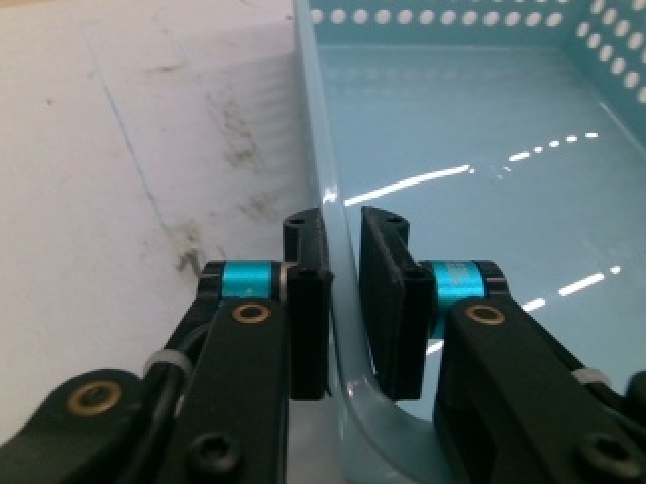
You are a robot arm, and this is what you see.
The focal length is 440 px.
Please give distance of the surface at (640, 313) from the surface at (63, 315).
~24.2 centimetres
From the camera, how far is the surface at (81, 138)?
~23.3 centimetres
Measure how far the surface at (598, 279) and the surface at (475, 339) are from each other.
~17.1 centimetres
